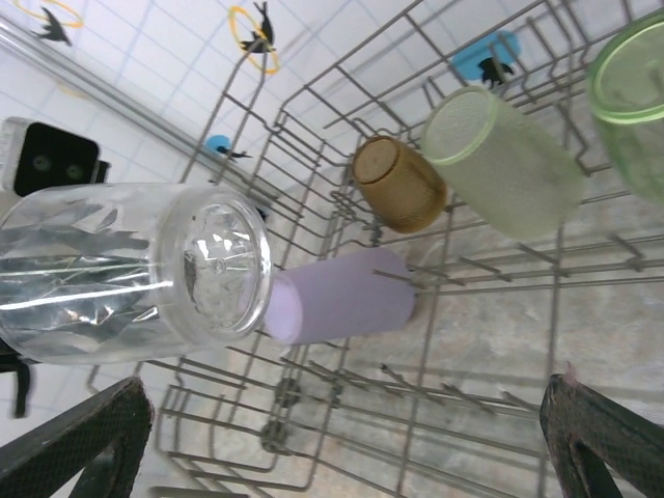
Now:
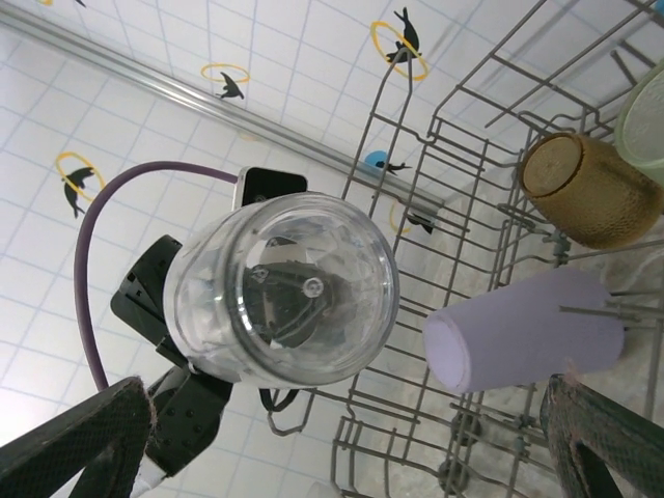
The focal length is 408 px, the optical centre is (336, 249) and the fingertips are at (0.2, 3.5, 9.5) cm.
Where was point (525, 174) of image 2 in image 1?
[356, 165]
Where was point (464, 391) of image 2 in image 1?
[294, 342]
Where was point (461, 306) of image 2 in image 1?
[302, 271]
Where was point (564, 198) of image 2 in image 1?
[383, 187]
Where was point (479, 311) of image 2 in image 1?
[315, 272]
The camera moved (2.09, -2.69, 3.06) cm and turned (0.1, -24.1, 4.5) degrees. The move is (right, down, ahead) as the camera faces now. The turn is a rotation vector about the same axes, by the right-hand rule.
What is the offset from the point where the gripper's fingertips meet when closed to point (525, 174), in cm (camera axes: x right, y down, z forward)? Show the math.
Same point in image 1: (356, 165)
Lens distortion: small
Without the rotation = (356, 165) rotated by (-0.1, 24.1, -4.5) degrees = (535, 147)
Disparity in y = 147 - 174 = -27 px
Pixels from centre = 147 - 249 = -102 px
Depth = (focal length * move down - pixels from centre * move ahead) / disparity = (408 * (-2.69) - (-102) * 3.06) / (-27) = (-1097.52 - (-312.12)) / (-27) = -785.4 / (-27) = 29.1 cm
Right of the camera: about 13.7 cm
Down from the camera: about -5.4 cm
From the fingertips = (right, down, depth) - fingertips = (13.7, -5.4, 29.1) - (0.2, 3.5, 9.5) = (13.5, -8.9, 19.6) cm
Between the fingers? no
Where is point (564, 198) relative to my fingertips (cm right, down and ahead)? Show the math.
Same point in image 1: (383, 187)
Lens distortion: small
Without the rotation = (383, 187) rotated by (-0.1, 24.1, -4.5) degrees = (571, 167)
Disparity in y = 167 - 198 = -31 px
Pixels from centre = 167 - 249 = -82 px
Depth = (focal length * move down - pixels from centre * move ahead) / disparity = (408 * (-2.69) - (-82) * 3.06) / (-31) = (-1097.52 - (-250.92)) / (-31) = -846.6 / (-31) = 27.3 cm
Right of the camera: about 15.5 cm
Down from the camera: about -3.5 cm
From the fingertips = (right, down, depth) - fingertips = (15.5, -3.5, 27.3) - (0.2, 3.5, 9.5) = (15.3, -7.0, 17.8) cm
Between the fingers? no
